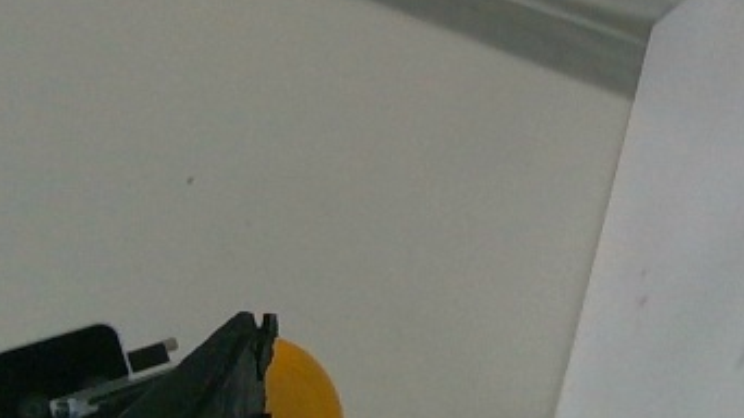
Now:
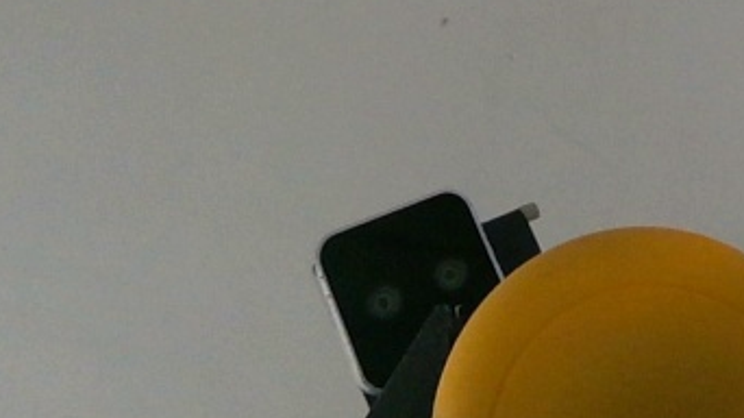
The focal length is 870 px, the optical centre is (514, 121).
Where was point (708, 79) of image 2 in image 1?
[426, 263]
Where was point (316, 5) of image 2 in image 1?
[65, 145]
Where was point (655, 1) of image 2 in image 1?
[389, 187]
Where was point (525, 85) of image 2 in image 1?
[258, 248]
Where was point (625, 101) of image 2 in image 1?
[349, 274]
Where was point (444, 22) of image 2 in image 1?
[190, 179]
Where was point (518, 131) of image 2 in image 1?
[244, 291]
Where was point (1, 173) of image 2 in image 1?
out of view
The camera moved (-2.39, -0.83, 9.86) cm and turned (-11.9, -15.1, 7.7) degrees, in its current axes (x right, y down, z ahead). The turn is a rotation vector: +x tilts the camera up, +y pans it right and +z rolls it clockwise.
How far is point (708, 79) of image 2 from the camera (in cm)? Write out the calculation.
Match in image 1: (426, 263)
Lens distortion: small
With the camera's turn undone = (426, 263) rotated by (11.9, 15.1, -7.7) degrees = (664, 76)
Parallax in x = 664 − 708 = -44 px
Pixels from centre = 664 − 514 = 150 px
Depth = (focal length × move right − pixels from centre × move ahead) / parallax = (870 × (-2.39) − 150 × 9.86) / (-44) = (-2079.3 − 1479) / (-44) = -3558.3 / (-44) = 80.9 cm
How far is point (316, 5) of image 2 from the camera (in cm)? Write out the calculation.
Match in image 1: (65, 145)
Lens distortion: small
With the camera's turn undone = (65, 145) rotated by (11.9, 15.1, -7.7) degrees = (318, 9)
Parallax in y = 9 − 5 = 4 px, too small to triangulate
Depth ≈ 79.4 cm
